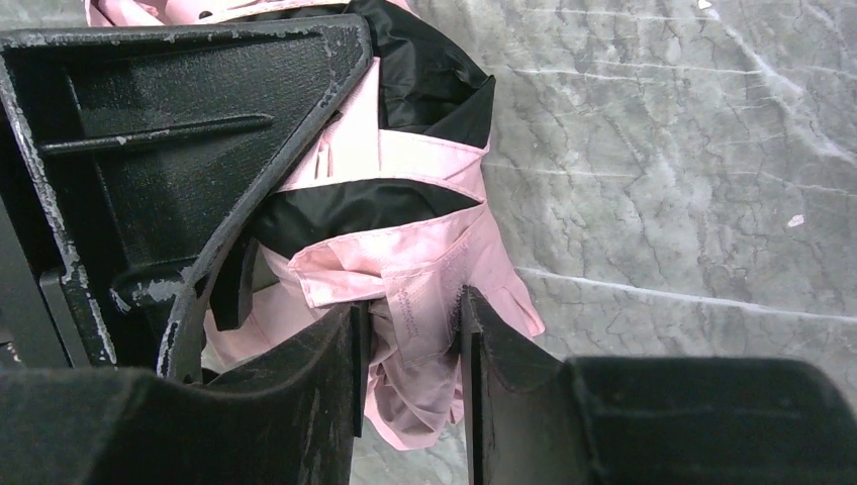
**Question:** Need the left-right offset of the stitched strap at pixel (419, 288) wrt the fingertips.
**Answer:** 0.001 m right

